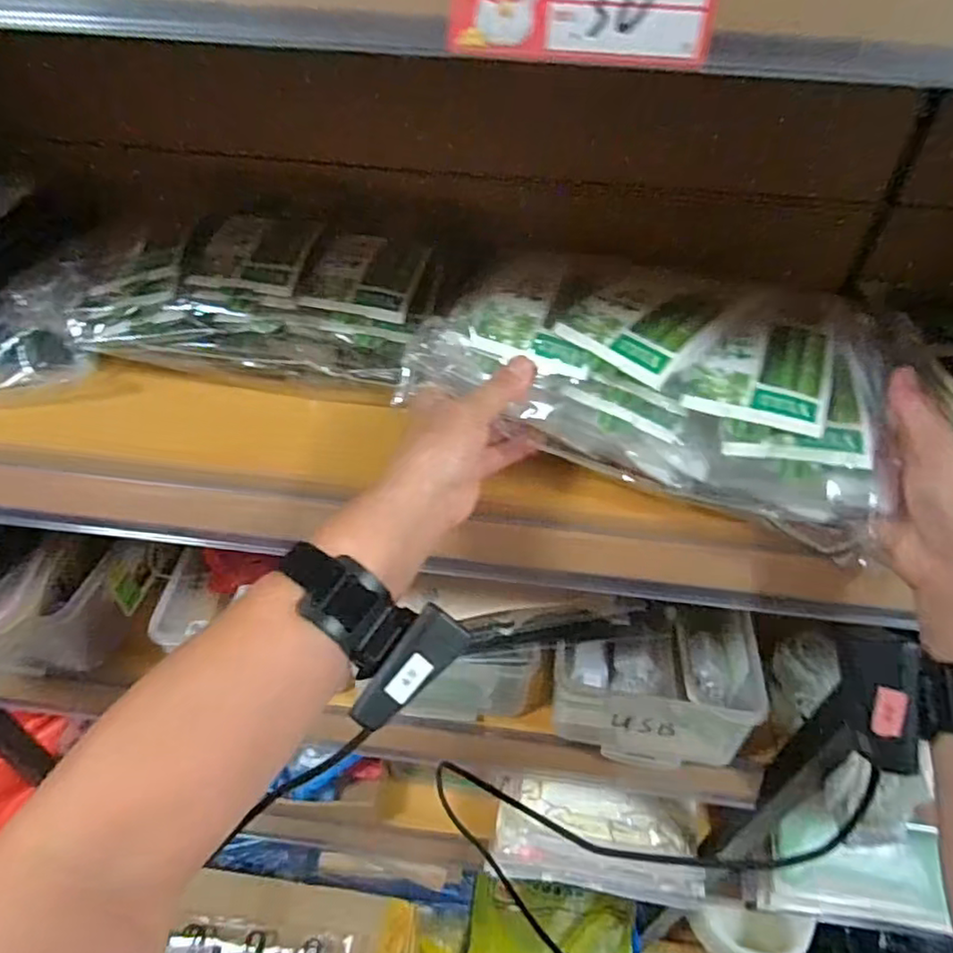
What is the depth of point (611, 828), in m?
0.81
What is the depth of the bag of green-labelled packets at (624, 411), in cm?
42.8
